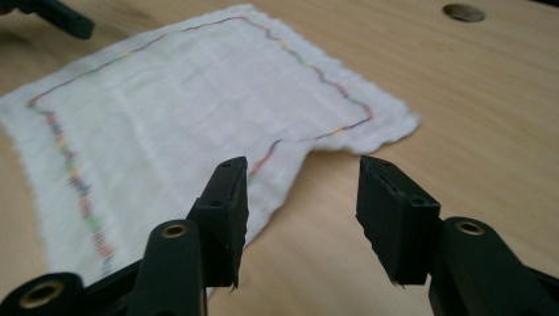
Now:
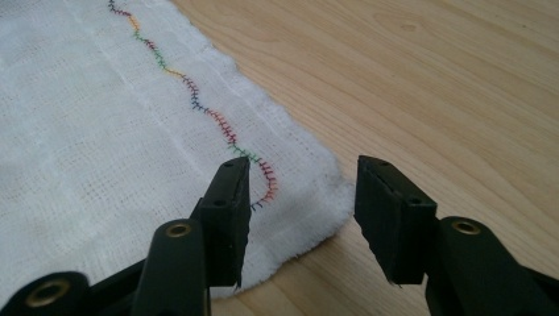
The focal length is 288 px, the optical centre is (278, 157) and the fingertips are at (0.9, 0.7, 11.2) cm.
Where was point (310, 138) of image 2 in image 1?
[391, 96]
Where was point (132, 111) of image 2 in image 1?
[289, 81]
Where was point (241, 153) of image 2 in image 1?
[352, 101]
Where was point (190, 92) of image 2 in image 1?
[319, 75]
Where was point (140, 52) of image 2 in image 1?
[288, 56]
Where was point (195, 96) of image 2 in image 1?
[322, 76]
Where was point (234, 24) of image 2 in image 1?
[335, 46]
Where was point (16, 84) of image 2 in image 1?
[227, 68]
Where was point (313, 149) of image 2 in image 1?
[392, 100]
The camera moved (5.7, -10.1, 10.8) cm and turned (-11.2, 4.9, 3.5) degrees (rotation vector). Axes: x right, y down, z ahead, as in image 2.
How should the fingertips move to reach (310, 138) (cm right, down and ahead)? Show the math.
Same point in image 1: (391, 96)
Lens distortion: small
Without the rotation = (391, 96) rotated by (11.2, -4.9, -3.5) degrees = (364, 30)
Shift in y = 30 − 138 = -108 px
Pixels from centre = 30 − 157 = -127 px
Depth = (focal length × move down − pixels from centre × move ahead) ÷ shift = (288 × (-10.1) − (-127) × 10.8) ÷ (-108) = (-2908.8 − (-1371.6)) ÷ (-108) = -1537.2 ÷ (-108) = 14.2 cm
Right of the camera = (x − centre x) × depth ÷ focal length = (310 − 278) × 14.2 ÷ 288 = 1.6 cm
Down from the camera = (y − centre y) × depth ÷ focal length = (138 − 157) × 14.2 ÷ 288 = -0.9 cm
From the fingertips = (right, down, depth) − fingertips = (1.6, -0.9, 14.2) − (0.9, 0.7, 11.2) = (0.7, -1.6, 3.0) cm
Would the fingertips close on that exact spot? no
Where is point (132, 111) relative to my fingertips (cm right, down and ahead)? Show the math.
Same point in image 1: (289, 81)
Lens distortion: small
Without the rotation = (289, 81) rotated by (11.2, -4.9, -3.5) degrees = (257, 17)
Shift in x = 257 − 132 = 125 px
Pixels from centre = 257 − 278 = -21 px
Depth = (focal length × move right − pixels from centre × move ahead) ÷ shift = (288 × 5.7 − (-21) × 10.8) ÷ 125 = (1641.6 − (-226.8)) ÷ 125 = 1868.4 ÷ 125 = 14.9 cm
Right of the camera = (x − centre x) × depth ÷ focal length = (132 − 278) × 14.9 ÷ 288 = -7.6 cm
Down from the camera = (y − centre y) × depth ÷ focal length = (111 − 157) × 14.9 ÷ 288 = -2.4 cm
From the fingertips = (right, down, depth) − fingertips = (-7.6, -2.4, 14.9) − (0.9, 0.7, 11.2) = (-8.5, -3.1, 3.7) cm
Would the fingertips close on that exact spot? no
